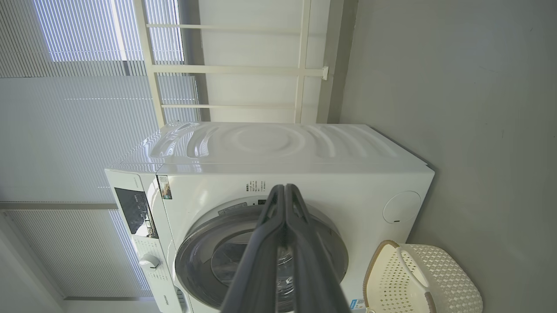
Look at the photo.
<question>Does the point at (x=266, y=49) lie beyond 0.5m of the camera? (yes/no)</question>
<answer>Yes.</answer>
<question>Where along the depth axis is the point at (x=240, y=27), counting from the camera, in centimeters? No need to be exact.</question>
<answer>105cm.</answer>
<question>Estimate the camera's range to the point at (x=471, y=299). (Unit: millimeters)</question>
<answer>369mm.</answer>
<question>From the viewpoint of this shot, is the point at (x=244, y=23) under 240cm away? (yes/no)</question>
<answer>Yes.</answer>
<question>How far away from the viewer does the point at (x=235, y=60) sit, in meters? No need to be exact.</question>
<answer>1.13m.</answer>
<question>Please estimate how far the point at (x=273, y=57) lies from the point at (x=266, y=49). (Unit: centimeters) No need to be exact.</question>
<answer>5cm.</answer>
